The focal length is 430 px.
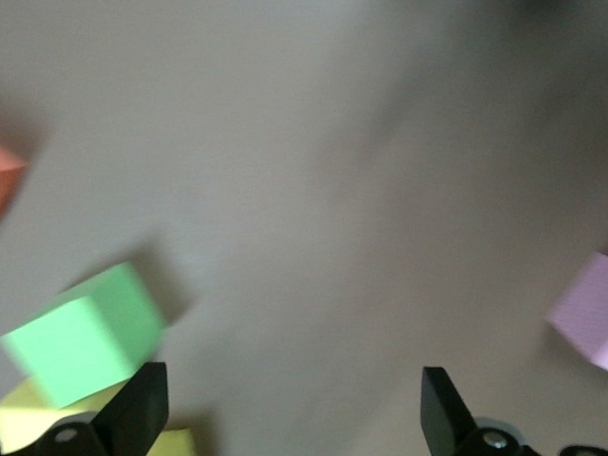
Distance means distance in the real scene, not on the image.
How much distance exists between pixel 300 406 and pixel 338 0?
29.3cm

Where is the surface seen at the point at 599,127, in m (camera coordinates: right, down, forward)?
(0.194, -0.066, 0.273)

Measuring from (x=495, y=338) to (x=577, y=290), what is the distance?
0.217ft

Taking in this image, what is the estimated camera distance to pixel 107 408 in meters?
0.121

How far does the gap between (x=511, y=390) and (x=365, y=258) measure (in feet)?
0.519

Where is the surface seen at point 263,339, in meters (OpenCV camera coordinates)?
(-0.030, 0.084, 0.329)

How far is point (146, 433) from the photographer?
0.446 ft

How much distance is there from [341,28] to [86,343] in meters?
0.252

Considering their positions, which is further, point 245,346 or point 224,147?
point 245,346

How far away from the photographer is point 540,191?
0.938 feet

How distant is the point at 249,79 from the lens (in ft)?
0.920

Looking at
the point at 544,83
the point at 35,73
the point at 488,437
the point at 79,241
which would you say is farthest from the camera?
the point at 79,241

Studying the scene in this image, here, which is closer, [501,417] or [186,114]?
[186,114]

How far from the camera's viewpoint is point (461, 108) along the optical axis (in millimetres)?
276

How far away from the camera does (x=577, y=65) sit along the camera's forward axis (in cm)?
26.5

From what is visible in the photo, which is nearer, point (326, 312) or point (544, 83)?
point (544, 83)

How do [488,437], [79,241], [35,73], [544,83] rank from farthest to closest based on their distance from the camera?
1. [79,241]
2. [35,73]
3. [544,83]
4. [488,437]

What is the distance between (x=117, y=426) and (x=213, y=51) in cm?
23.0

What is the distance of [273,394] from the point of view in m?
0.341

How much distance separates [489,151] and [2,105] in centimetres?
32.7

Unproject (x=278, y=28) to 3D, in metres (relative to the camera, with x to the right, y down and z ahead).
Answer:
(-0.016, -0.126, 0.271)

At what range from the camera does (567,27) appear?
0.259 metres

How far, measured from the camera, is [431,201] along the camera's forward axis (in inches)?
11.52
